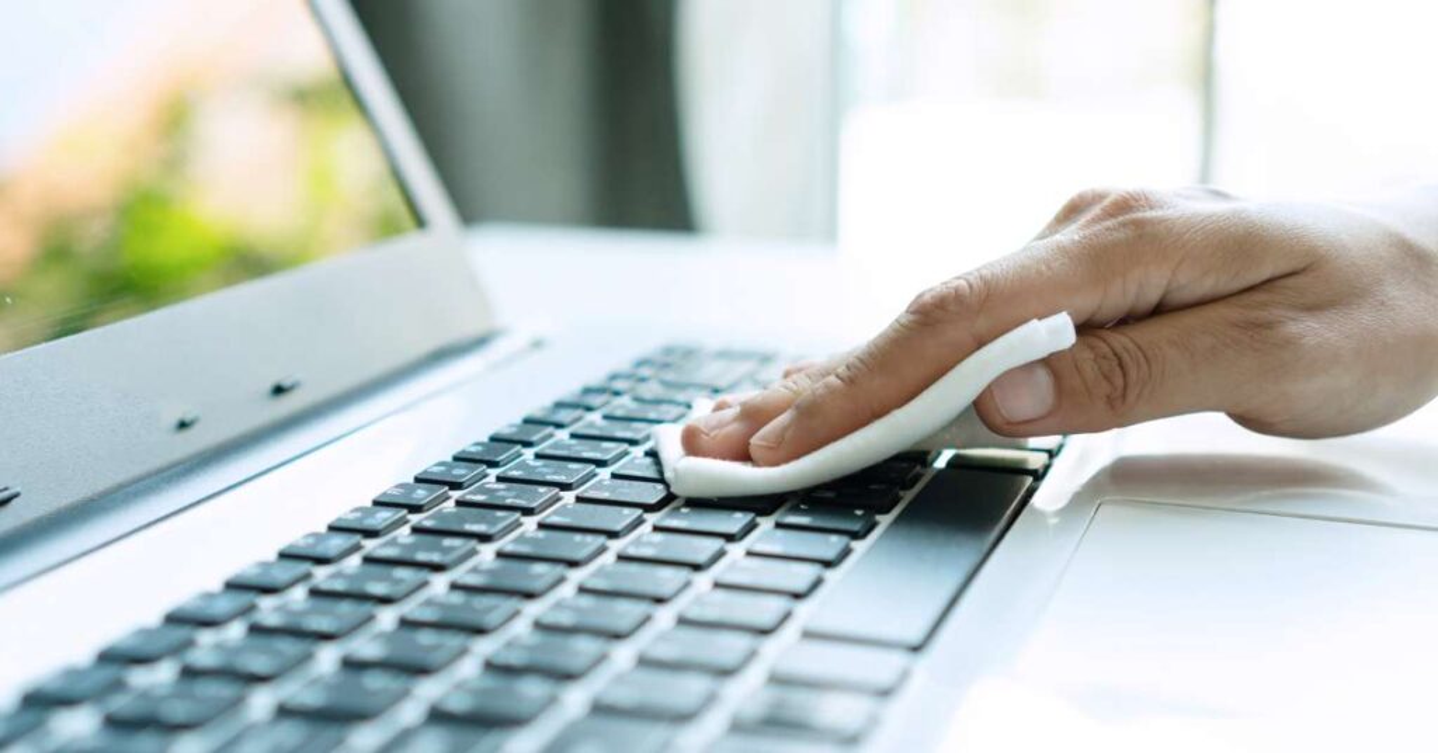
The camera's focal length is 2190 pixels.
distance from camera to the black key at 920,559?
Answer: 397 millimetres
If I'm looking through this camera, how far away is the white cleaning cloth?
Answer: 438 millimetres
